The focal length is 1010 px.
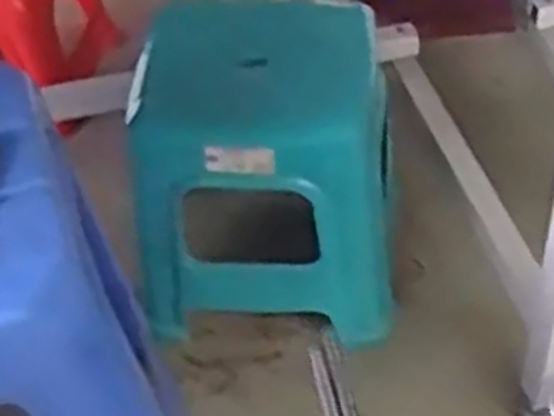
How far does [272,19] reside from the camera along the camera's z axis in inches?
41.31

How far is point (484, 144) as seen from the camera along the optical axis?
5.197ft

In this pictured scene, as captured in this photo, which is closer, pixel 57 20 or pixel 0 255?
pixel 0 255

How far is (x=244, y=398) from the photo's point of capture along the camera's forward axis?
1112 mm

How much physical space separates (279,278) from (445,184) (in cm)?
36.6

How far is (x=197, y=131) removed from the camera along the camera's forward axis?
0.979 m

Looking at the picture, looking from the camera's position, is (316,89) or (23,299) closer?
(23,299)

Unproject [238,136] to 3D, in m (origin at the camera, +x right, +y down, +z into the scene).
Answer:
(-0.035, -0.066, 0.956)

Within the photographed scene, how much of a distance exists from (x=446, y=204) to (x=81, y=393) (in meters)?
0.746

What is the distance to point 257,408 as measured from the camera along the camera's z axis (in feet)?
3.649

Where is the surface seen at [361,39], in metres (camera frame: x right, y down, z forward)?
(0.087, -0.171, 1.042)

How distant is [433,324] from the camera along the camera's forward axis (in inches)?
44.71

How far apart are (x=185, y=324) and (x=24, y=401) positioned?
0.480 metres

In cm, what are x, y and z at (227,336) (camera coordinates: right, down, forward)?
(-5.5, 14.5, 113.2)

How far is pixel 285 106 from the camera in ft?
3.174

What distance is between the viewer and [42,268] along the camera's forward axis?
24.93 inches

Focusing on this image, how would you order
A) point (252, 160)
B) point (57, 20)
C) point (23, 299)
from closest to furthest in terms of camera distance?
point (23, 299) < point (252, 160) < point (57, 20)

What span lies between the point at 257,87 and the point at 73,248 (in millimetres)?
374

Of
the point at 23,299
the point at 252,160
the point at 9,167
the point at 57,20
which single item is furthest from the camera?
the point at 57,20

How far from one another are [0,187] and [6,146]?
37 millimetres

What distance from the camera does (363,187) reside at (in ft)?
3.351

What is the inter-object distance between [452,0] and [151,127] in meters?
0.537

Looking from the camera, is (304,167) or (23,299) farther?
(304,167)
